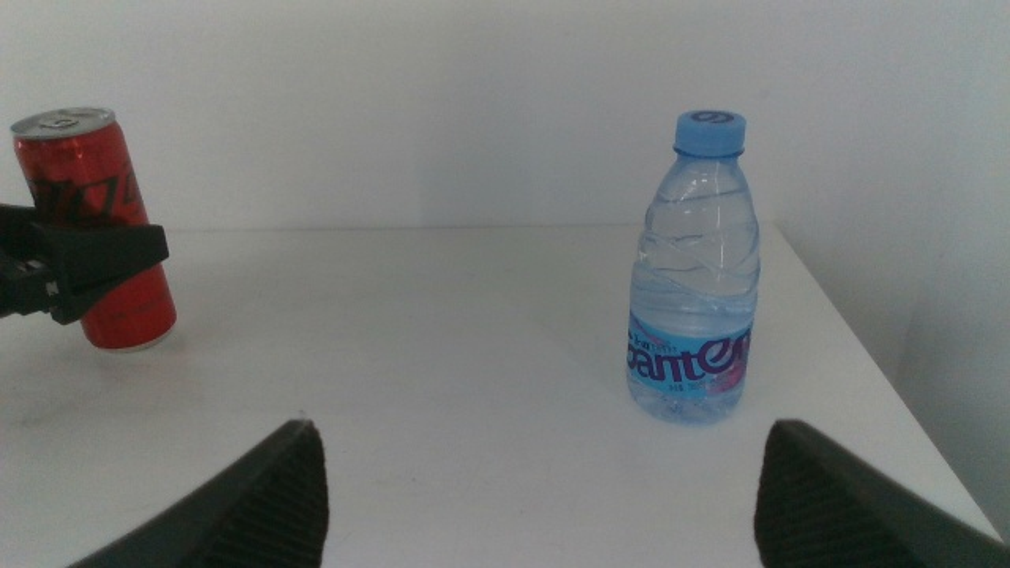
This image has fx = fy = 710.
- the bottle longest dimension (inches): 6.5
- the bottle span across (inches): 2.4
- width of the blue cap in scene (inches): 1.2
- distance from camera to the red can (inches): 15.8
